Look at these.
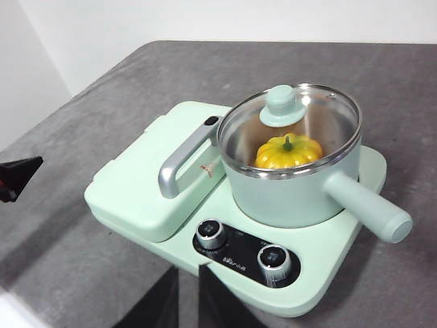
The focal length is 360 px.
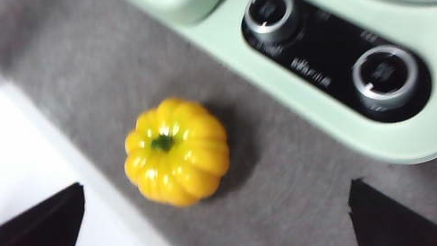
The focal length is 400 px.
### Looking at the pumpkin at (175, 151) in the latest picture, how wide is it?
3.1 inches

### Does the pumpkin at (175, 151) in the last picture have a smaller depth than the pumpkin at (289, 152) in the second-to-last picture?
yes

